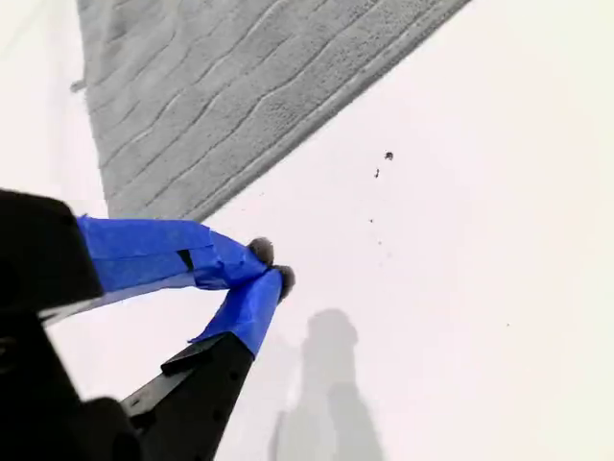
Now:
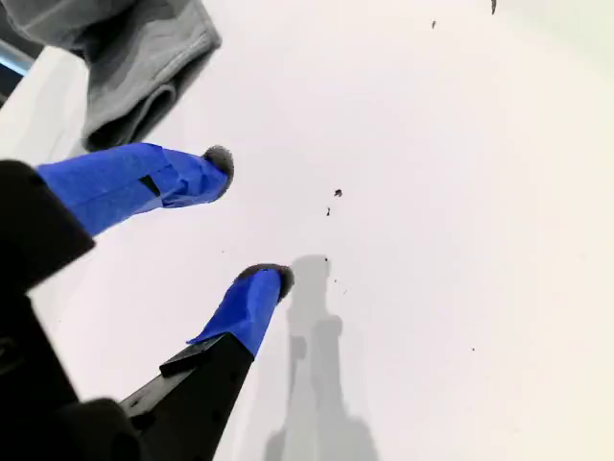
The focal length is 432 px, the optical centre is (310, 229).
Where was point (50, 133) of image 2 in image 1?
[57, 18]
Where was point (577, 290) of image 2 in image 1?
out of view
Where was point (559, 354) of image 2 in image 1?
[595, 333]
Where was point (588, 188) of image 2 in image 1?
out of view
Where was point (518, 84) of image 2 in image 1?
[601, 69]
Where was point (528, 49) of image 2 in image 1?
out of view
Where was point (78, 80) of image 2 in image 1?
out of view
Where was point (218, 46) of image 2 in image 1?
out of view
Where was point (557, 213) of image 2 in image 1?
out of view
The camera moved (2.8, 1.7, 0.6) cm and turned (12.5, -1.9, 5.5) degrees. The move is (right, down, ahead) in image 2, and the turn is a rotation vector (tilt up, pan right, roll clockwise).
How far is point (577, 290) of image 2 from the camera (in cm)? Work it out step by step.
In image 1: out of view, so can't triangulate
Estimated depth ~ 11.0 cm
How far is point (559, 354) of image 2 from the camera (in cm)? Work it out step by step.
In image 1: (595, 333)
Lens distortion: small
With the camera's turn undone = (595, 333) rotated by (-12.5, 1.9, -5.5) degrees = (653, 411)
Parallax in x = 653 - 559 = 94 px
Pixels from centre = 653 - 310 = 343 px
Depth = (focal length * move right - pixels from centre * move ahead) / parallax = (432 * 2.8 - 343 * 0.6) / 94 = (1209.6 - 205.8) / 94 = 1003.8 / 94 = 10.7 cm
